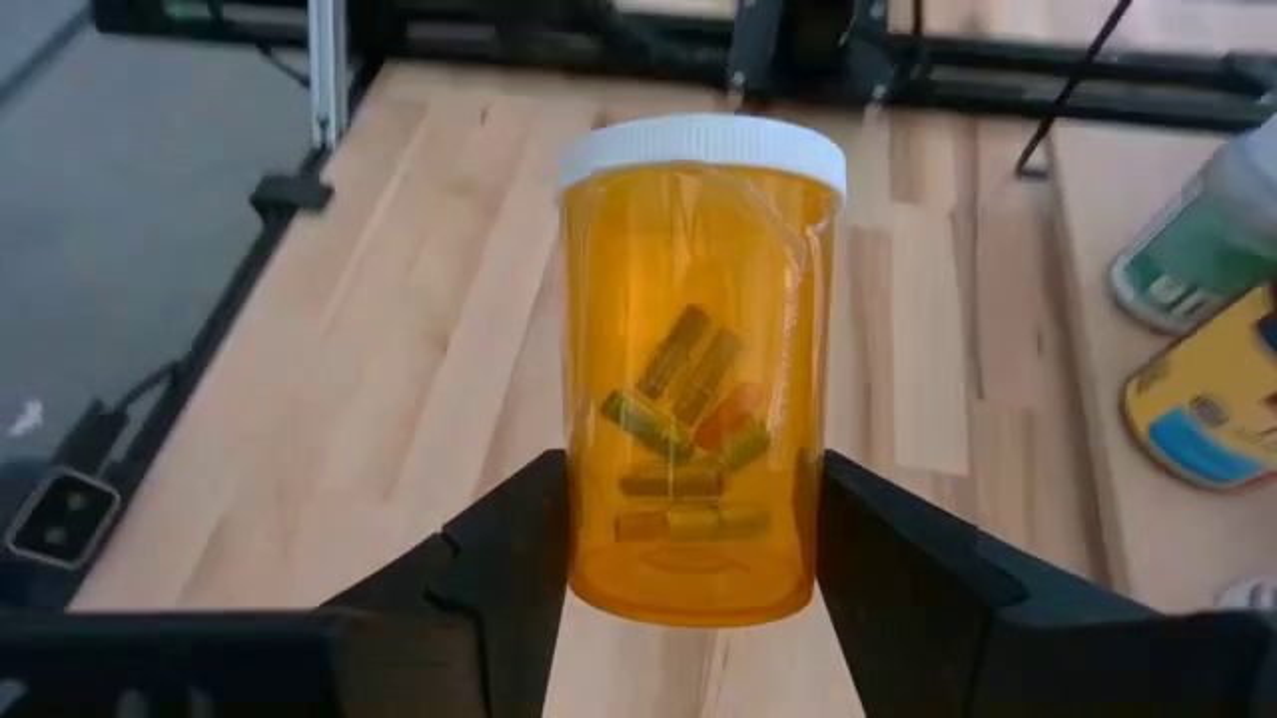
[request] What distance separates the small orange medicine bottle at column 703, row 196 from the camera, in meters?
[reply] 0.085
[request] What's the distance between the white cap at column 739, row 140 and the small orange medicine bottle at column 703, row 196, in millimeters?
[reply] 9
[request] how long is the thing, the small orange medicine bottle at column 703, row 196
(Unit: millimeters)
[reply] 67
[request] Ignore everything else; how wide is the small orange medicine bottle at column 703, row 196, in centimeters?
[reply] 3.8
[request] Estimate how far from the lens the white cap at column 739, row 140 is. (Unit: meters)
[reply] 0.085
